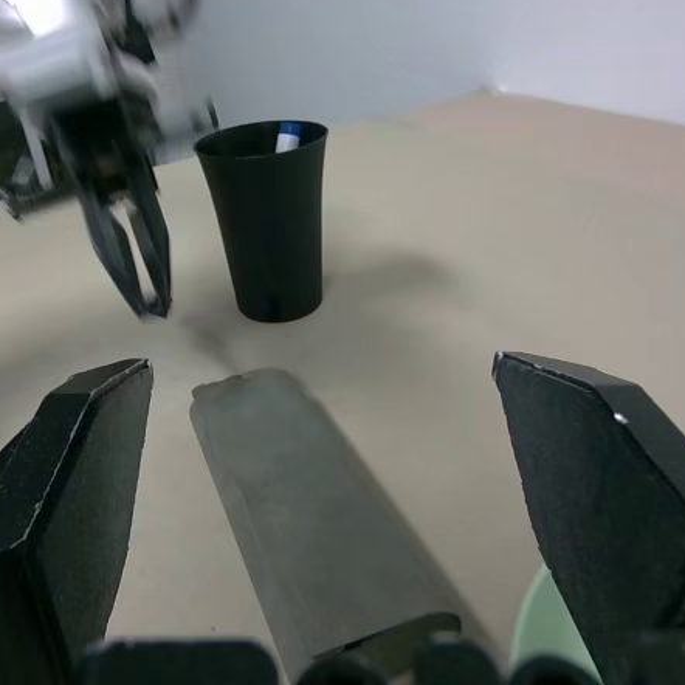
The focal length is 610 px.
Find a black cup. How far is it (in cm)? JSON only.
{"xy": [282, 200], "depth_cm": 35.7}
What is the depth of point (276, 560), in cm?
21.5
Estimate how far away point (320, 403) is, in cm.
32.3
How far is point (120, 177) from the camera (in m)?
0.283
